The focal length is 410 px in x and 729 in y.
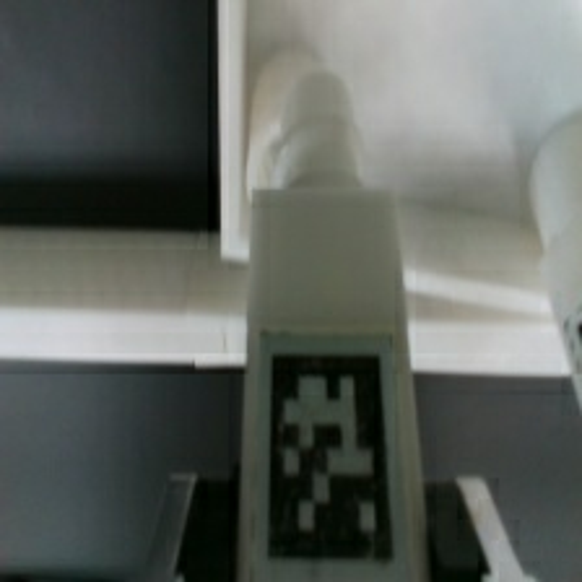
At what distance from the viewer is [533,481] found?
289mm

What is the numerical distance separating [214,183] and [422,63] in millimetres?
91

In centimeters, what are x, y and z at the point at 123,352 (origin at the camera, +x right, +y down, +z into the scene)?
(-7.9, 1.7, 18.8)

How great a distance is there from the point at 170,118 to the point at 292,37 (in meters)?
0.056

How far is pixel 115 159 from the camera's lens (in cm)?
18.1

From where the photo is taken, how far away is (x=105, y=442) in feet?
0.937

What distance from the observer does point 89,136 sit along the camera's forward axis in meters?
0.176

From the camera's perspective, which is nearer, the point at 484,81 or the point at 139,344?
the point at 484,81

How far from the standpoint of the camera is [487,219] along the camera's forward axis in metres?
0.178

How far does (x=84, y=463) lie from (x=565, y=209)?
0.305 m

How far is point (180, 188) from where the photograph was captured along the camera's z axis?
0.186m

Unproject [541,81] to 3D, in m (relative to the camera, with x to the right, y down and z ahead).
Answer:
(0.092, -0.043, 0.153)

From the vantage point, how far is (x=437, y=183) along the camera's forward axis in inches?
6.82

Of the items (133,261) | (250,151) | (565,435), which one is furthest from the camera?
(565,435)

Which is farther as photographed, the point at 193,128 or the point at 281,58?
the point at 193,128

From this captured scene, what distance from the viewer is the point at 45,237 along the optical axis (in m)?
0.196

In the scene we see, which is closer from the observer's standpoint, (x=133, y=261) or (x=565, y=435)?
(x=133, y=261)

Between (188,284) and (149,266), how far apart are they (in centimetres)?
2.0

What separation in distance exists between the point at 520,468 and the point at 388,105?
0.662 feet

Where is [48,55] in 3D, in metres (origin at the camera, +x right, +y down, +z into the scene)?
(-0.096, -0.050, 0.160)

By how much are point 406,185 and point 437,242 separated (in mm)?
19

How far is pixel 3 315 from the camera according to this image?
0.180 meters

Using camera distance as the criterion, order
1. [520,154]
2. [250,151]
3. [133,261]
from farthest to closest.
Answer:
[133,261] > [520,154] > [250,151]
